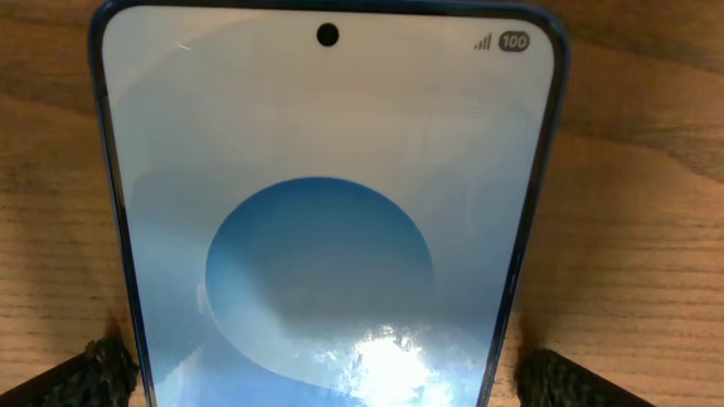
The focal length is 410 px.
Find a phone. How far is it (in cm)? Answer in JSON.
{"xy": [328, 127], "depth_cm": 6.8}
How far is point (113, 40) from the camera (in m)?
0.06
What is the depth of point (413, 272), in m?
0.08
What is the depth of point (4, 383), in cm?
9.8
